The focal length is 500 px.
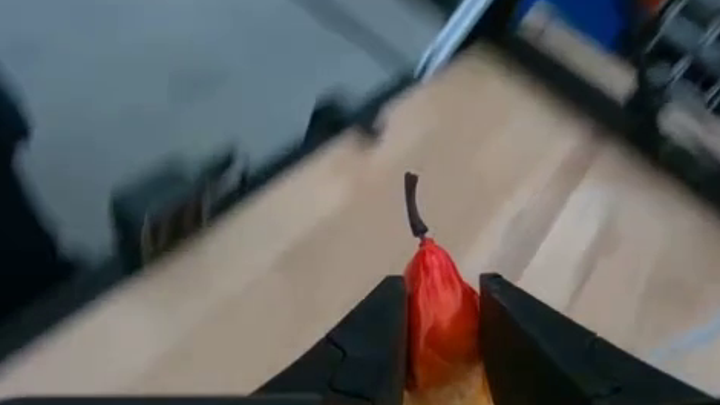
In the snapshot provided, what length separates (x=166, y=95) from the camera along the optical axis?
1.528 m

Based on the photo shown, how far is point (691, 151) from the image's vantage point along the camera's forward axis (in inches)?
20.08

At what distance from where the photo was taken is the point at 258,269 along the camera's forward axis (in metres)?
0.318

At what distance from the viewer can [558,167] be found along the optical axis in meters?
0.466

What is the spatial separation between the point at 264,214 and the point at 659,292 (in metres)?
0.331

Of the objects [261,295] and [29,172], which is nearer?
[261,295]

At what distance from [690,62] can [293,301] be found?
6.703 feet

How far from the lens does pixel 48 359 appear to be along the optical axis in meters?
0.256

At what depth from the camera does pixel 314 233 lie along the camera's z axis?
34.6cm

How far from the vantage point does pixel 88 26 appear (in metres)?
1.624

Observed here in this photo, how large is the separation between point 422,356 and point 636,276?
38.1 centimetres

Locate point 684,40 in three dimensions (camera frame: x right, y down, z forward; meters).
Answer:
(1.209, -0.603, 1.763)

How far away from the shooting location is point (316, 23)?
198.0 centimetres

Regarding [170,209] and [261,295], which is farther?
[261,295]

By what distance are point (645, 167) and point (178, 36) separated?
160.3 centimetres

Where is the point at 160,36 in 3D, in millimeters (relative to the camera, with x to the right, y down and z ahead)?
(-660, -551, 1691)

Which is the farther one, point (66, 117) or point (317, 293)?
point (66, 117)

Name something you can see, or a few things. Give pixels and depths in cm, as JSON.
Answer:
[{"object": "red-orange pear-like fruit", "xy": [434, 333], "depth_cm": 9.5}]
